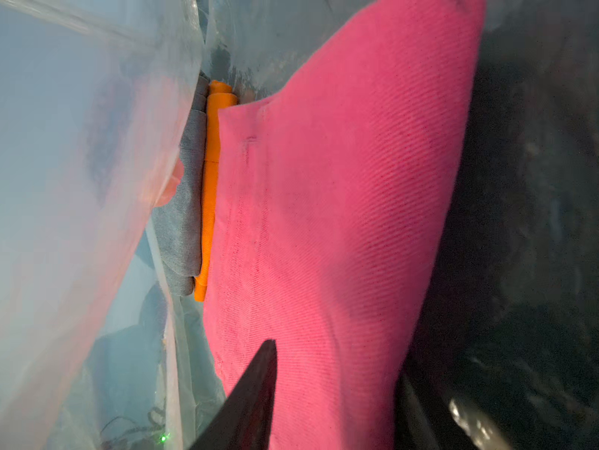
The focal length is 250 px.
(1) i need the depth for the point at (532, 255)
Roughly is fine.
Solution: 3 in
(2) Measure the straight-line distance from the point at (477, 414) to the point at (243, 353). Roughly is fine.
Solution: 5 in
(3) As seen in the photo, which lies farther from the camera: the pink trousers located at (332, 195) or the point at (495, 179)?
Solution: The pink trousers located at (332, 195)
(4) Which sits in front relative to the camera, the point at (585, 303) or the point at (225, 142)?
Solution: The point at (585, 303)
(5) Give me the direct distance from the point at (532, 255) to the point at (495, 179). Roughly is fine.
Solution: 1 in
